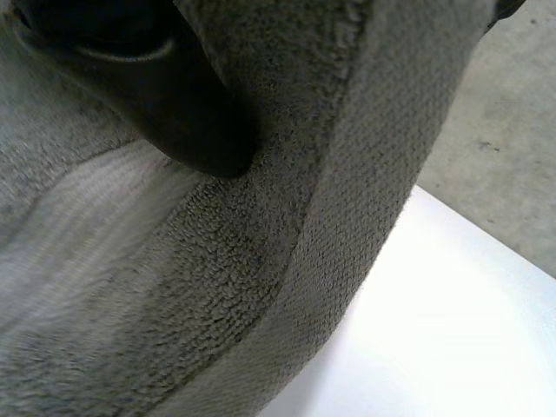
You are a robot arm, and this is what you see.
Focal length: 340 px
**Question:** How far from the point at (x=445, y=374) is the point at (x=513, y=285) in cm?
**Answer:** 23.1

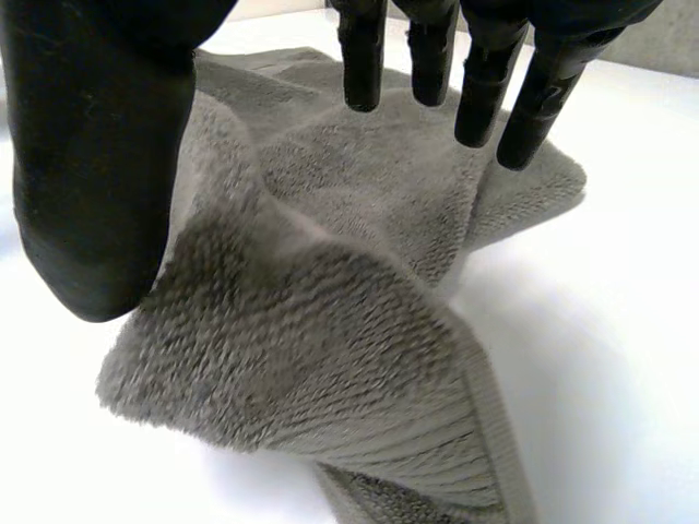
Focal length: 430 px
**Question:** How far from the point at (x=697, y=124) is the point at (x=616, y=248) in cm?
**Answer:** 25.5

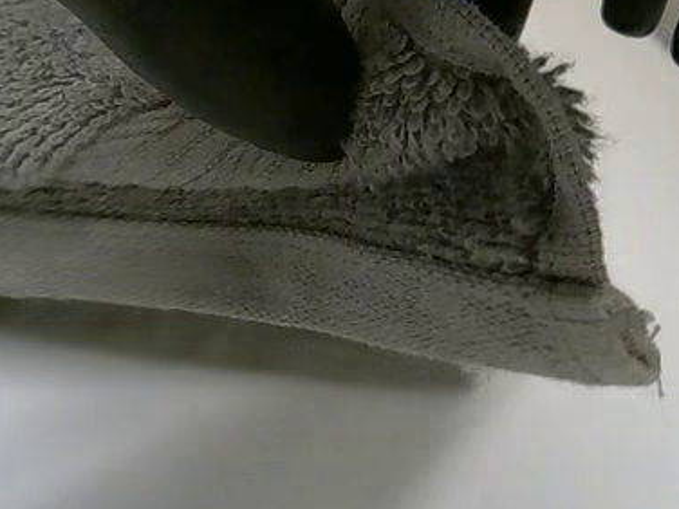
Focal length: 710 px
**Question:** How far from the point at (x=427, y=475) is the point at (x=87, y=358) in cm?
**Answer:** 13.8

